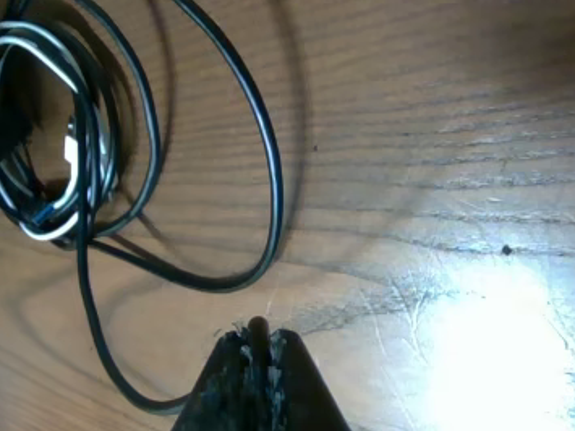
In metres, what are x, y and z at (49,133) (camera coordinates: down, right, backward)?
(-0.045, -0.131, -0.276)

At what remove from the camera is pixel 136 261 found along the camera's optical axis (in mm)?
257

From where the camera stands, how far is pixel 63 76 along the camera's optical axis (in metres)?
0.24

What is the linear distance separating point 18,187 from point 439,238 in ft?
0.77

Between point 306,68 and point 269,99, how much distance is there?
1.9 cm

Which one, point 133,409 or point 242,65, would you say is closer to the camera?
point 242,65

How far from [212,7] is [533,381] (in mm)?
167

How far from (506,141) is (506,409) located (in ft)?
0.27

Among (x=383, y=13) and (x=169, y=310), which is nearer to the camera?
(x=383, y=13)

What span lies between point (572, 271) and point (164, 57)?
0.549ft

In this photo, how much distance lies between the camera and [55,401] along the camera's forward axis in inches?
13.49

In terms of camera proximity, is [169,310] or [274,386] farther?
[169,310]

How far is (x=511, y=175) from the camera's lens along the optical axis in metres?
0.15

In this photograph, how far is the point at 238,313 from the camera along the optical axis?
22.7cm

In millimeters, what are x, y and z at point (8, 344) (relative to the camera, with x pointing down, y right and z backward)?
(92, -200, -365)

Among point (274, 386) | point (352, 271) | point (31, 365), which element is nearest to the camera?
point (274, 386)

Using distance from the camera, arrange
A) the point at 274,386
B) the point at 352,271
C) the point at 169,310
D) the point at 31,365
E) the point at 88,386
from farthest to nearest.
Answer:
the point at 31,365 > the point at 88,386 > the point at 169,310 > the point at 352,271 > the point at 274,386

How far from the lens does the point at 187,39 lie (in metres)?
0.21

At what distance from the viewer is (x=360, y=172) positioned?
0.587ft

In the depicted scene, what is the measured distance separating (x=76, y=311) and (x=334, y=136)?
0.666 feet

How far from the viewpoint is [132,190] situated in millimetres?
248

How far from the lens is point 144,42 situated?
0.724 ft

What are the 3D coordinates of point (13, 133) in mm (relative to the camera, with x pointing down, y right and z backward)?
(-43, -144, -263)
